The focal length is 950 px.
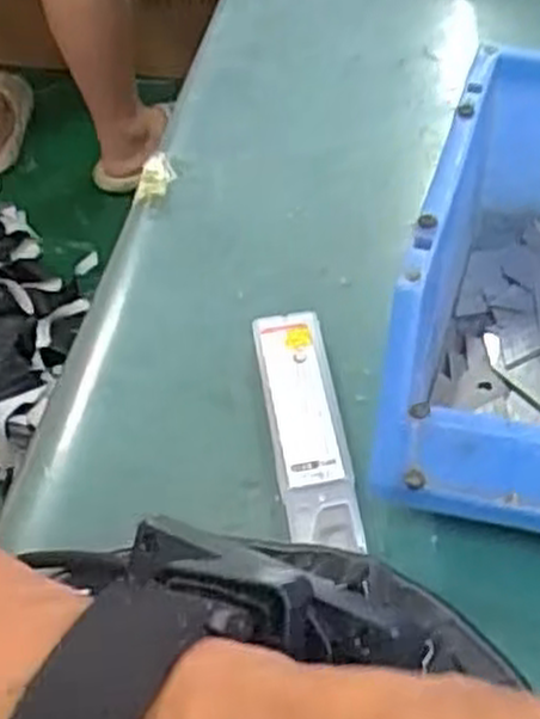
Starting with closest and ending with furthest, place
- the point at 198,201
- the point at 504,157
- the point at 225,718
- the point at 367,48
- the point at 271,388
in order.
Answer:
the point at 225,718
the point at 271,388
the point at 504,157
the point at 198,201
the point at 367,48

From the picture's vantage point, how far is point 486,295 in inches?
14.67

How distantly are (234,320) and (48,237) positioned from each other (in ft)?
3.775

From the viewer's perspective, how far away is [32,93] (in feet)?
5.419

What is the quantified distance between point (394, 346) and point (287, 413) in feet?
0.200

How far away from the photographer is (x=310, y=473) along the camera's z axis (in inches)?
12.40

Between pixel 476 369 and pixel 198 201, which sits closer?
pixel 476 369

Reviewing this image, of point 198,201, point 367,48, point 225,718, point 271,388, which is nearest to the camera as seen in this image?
point 225,718

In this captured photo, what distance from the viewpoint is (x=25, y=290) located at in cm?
138.6

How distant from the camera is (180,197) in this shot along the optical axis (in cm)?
43.0

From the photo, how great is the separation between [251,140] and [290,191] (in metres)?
0.040

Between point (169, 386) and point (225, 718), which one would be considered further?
point (169, 386)

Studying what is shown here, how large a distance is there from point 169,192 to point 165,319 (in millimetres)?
70

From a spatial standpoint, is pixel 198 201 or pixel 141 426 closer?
pixel 141 426

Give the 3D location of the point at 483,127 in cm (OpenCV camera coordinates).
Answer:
(8.6, -9.4, 38.0)

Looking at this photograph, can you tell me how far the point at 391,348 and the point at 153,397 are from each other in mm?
112

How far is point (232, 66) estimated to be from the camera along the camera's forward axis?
493mm

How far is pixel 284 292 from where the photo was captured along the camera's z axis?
0.391m

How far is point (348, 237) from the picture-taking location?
40.2 cm

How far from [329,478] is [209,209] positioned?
158 mm

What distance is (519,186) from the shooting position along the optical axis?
0.397 meters

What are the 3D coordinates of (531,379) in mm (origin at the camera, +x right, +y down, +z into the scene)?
(95, 7, 339)

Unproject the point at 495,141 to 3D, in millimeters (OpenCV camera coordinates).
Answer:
(92, -89, 384)
